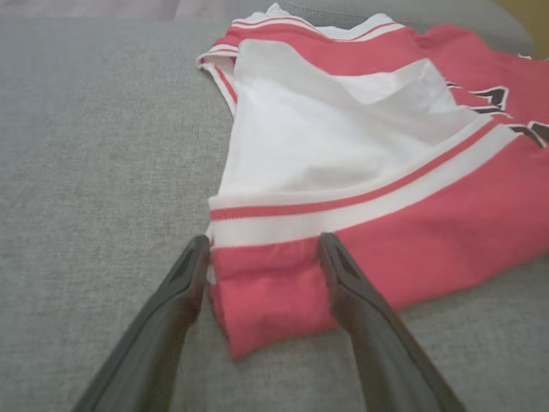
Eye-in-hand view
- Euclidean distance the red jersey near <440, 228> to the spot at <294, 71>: 4.3 inches.
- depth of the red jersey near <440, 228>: 4.4 inches.
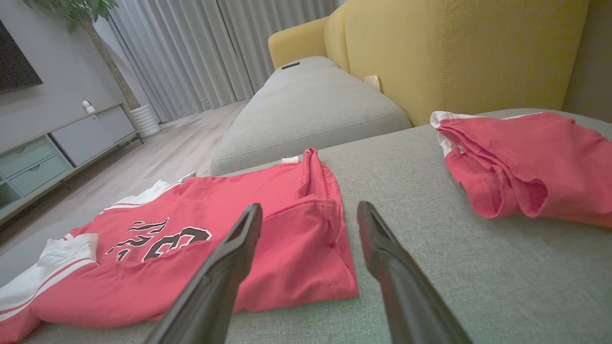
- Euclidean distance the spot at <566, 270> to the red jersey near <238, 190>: 12.6 inches.
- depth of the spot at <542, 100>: 19.0 inches.
